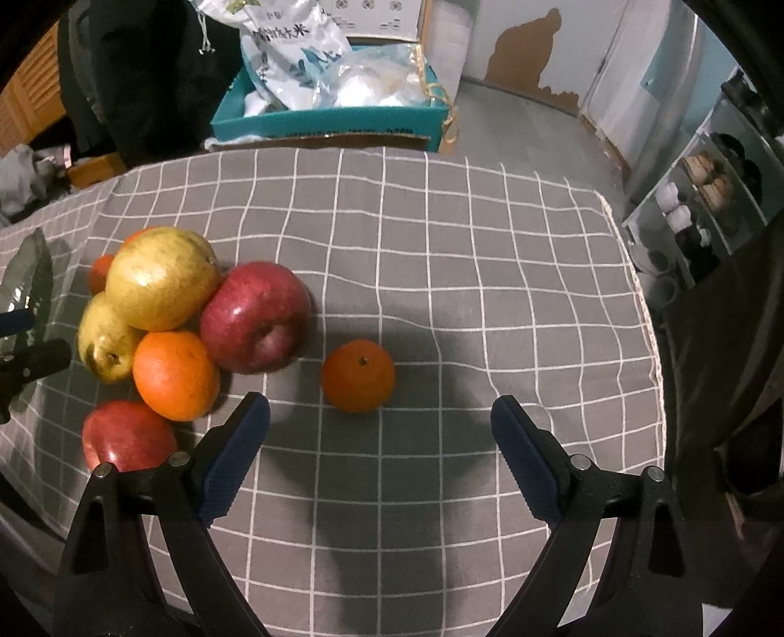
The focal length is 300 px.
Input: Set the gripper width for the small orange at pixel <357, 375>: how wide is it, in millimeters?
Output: A grasp on the small orange at pixel <357, 375> requires a jaw opening of about 43mm.
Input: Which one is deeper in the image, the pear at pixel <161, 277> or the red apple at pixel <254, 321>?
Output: Of the two, the red apple at pixel <254, 321> and the pear at pixel <161, 277>, the farther is the red apple.
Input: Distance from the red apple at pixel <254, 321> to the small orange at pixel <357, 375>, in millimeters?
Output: From the small orange at pixel <357, 375> to the red apple at pixel <254, 321> it is 65mm.
